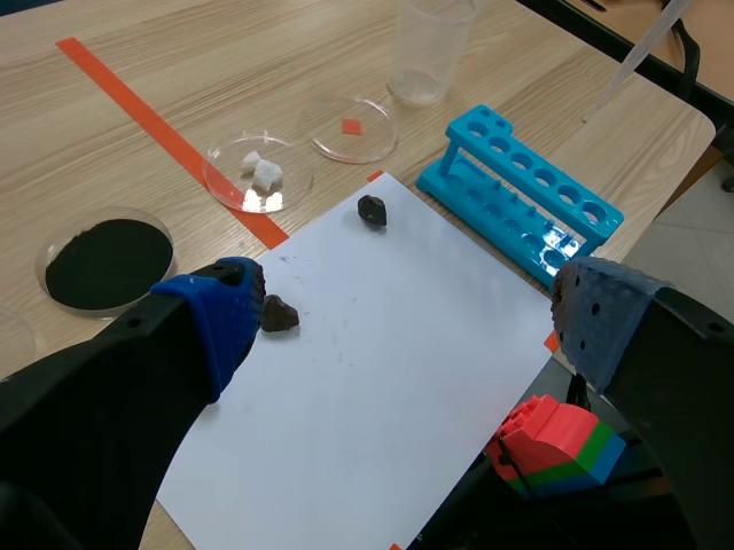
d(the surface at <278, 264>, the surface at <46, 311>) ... 157 mm.
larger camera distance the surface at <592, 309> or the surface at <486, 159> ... The surface at <486, 159>.
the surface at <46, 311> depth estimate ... 298 mm.
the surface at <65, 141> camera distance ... 376 mm.
